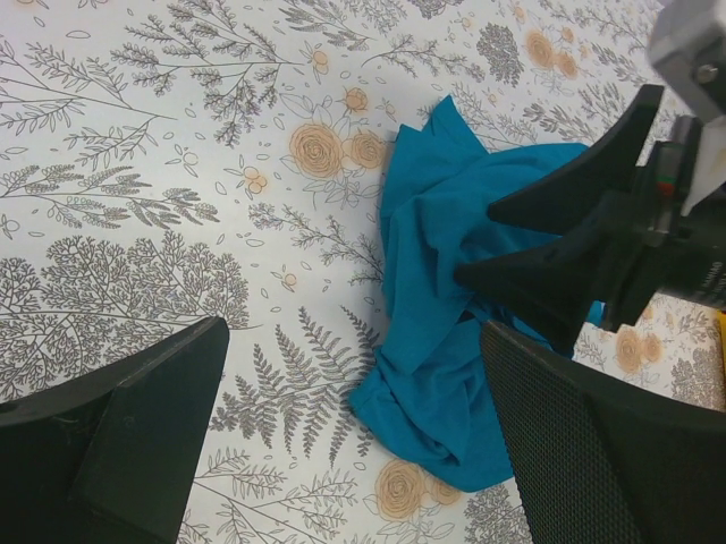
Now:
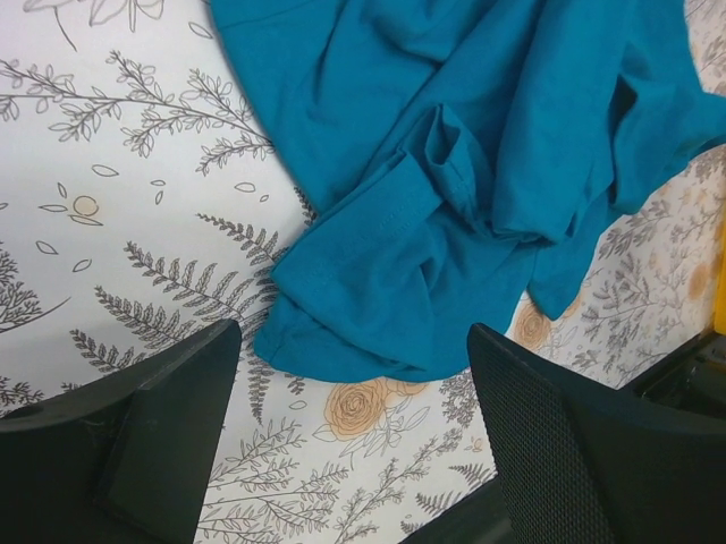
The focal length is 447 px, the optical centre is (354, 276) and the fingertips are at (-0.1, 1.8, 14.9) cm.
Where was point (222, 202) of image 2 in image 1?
[355, 304]
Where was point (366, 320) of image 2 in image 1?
[423, 408]
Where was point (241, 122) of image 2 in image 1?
[376, 265]
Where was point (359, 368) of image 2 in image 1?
[411, 447]
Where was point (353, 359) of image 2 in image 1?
[409, 437]
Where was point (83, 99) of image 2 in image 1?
[310, 230]
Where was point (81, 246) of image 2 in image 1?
[279, 299]
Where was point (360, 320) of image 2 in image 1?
[419, 405]
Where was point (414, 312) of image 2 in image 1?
[457, 415]
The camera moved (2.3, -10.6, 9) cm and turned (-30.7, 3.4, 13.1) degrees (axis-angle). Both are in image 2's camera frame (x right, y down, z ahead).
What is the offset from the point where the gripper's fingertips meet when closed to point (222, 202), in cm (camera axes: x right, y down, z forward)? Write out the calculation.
In image 1: (355, 304)
Lens distortion: small
Without the rotation = (355, 304) rotated by (30.7, -3.4, -13.1) degrees = (303, 52)
Parallax in y = 52 - 202 = -150 px
Pixels from centre = 52 - 276 = -224 px
Depth = (focal length · move down - pixels from centre · move ahead) / parallax = (447 · (-10.6) - (-224) · 9) / (-150) = (-4738.2 - (-2016)) / (-150) = -2722.2 / (-150) = 18.1 cm
Right of the camera = (x - centre x) · depth / focal length = (222 - 354) · 18.1 / 447 = -5.3 cm
Down from the camera = (y - centre y) · depth / focal length = (202 - 276) · 18.1 / 447 = -3.0 cm
From the fingertips = (right, down, depth) - fingertips = (-5.3, -3.0, 18.1) - (-0.1, 1.8, 14.9) = (-5.2, -4.8, 3.2) cm
If I closed now, would that point be between the fingertips? no
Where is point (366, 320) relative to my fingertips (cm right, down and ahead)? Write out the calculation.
In image 1: (423, 408)
Lens distortion: small
Without the rotation = (423, 408) rotated by (30.7, -3.4, -13.1) degrees = (396, 148)
Parallax in y = 148 - 320 = -172 px
Pixels from centre = 148 - 276 = -128 px
Depth = (focal length · move down - pixels from centre · move ahead) / parallax = (447 · (-10.6) - (-128) · 9) / (-172) = (-4738.2 - (-1152)) / (-172) = -3586.2 / (-172) = 20.8 cm
Right of the camera = (x - centre x) · depth / focal length = (366 - 354) · 20.8 / 447 = 0.6 cm
Down from the camera = (y - centre y) · depth / focal length = (320 - 276) · 20.8 / 447 = 2.0 cm
From the fingertips = (right, down, depth) - fingertips = (0.6, 2.0, 20.8) - (-0.1, 1.8, 14.9) = (0.7, 0.2, 5.9) cm
If I closed now, would that point be between the fingertips? no
